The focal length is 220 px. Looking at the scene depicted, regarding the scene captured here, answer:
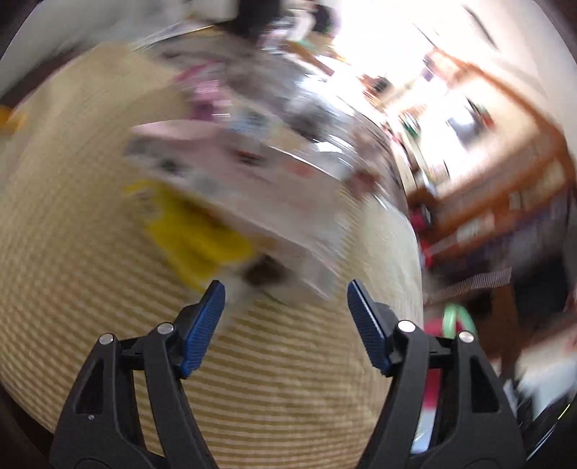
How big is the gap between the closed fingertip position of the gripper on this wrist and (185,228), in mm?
82

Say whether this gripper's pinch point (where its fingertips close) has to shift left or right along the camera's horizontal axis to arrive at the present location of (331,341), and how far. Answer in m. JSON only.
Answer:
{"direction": "right", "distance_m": 0.050}

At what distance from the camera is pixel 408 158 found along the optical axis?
263.2 centimetres

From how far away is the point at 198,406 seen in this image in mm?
122

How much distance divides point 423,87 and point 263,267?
5073 millimetres

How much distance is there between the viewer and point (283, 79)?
1.475 ft

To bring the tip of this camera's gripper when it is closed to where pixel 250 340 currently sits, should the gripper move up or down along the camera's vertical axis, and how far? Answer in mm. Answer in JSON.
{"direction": "down", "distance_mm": 65}

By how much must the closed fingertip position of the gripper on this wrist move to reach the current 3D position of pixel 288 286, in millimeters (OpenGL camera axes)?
(2, -23, -79)

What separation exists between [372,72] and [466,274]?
4.367 m

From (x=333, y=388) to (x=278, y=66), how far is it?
0.667m

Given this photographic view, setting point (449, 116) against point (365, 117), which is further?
point (449, 116)

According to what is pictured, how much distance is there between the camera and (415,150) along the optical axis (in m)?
2.735

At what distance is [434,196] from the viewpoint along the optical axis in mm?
2269

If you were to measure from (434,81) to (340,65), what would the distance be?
208.9cm

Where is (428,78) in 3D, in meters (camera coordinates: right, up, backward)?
(3.003, 3.142, -3.178)

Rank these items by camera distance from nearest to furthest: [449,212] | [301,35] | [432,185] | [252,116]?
[252,116] < [301,35] < [449,212] < [432,185]

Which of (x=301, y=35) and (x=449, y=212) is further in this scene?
(x=449, y=212)

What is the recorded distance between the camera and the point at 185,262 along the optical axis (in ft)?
0.501

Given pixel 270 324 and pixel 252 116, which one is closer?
pixel 270 324

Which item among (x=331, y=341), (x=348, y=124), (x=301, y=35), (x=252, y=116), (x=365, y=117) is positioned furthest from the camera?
(x=301, y=35)

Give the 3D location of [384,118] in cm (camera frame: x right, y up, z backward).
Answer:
(187.1, 205.8, -357.6)

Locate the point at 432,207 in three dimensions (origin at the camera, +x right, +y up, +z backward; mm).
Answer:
(1807, 231, -2328)

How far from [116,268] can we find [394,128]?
3.968 meters

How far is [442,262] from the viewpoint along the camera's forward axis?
1.941m

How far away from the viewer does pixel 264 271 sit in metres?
0.200

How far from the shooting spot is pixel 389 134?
3.238 metres

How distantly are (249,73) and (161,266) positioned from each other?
1.379 ft
